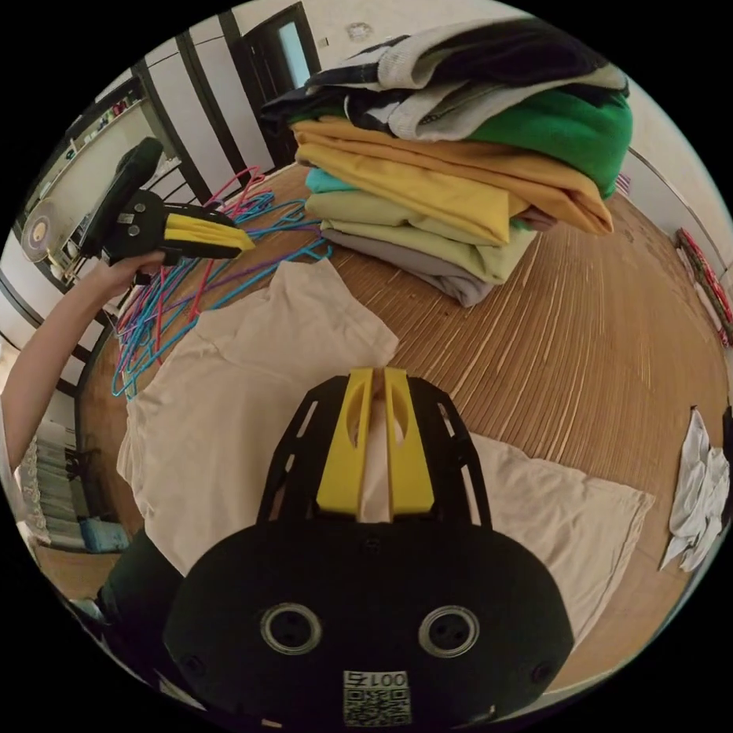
measured depth of the spot at pixel (224, 445) (cm): 16.4
3D distance between the spot at pixel (224, 445) and the spot at pixel (485, 331) (cm): 26.3
the spot at pixel (179, 328) distance to camera (cm): 25.4
Euclidean distance the spot at pixel (451, 356) to the spot at pixel (191, 347) (cm): 27.5
